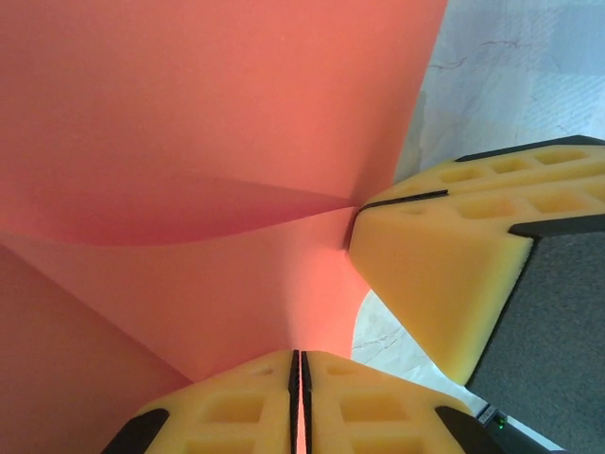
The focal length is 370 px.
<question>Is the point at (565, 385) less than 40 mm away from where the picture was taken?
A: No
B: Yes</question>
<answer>A</answer>
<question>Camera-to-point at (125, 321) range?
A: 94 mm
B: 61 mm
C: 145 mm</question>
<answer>B</answer>
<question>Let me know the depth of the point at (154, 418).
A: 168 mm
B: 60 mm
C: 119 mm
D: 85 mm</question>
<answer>B</answer>
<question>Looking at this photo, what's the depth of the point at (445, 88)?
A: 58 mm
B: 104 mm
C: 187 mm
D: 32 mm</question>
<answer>B</answer>
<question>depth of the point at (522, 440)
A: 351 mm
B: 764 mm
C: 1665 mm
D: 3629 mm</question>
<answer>A</answer>
